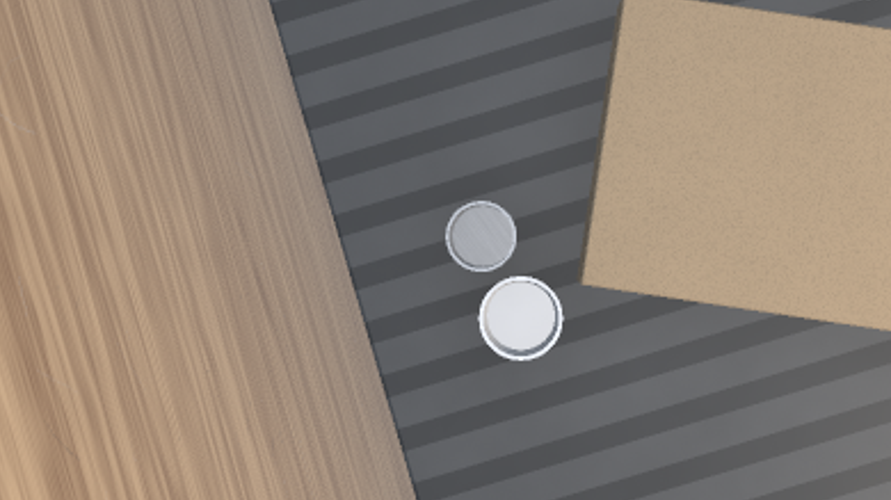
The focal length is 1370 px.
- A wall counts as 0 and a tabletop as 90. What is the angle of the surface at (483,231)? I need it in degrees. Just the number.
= 90
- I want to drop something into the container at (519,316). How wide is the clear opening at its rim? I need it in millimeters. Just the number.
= 36
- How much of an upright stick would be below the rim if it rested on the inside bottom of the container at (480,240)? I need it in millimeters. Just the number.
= 27
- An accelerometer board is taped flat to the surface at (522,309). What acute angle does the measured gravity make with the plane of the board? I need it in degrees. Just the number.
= 90
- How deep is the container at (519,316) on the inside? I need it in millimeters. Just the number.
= 18
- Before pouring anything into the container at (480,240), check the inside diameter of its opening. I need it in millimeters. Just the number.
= 30
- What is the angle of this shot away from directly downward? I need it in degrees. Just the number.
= 3
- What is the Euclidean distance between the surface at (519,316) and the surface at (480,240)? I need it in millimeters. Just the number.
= 41
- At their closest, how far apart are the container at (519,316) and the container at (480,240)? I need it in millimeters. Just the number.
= 7
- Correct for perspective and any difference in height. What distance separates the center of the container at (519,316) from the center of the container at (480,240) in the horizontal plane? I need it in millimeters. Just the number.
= 43
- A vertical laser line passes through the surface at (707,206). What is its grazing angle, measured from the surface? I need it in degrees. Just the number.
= 90
